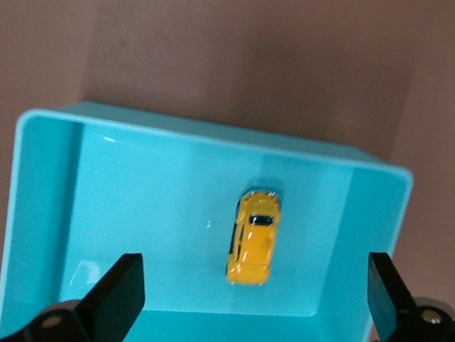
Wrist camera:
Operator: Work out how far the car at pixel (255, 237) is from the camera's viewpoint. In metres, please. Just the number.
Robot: 0.388
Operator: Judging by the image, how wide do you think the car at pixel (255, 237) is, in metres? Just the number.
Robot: 0.045
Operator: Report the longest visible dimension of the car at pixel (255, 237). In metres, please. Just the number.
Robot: 0.099
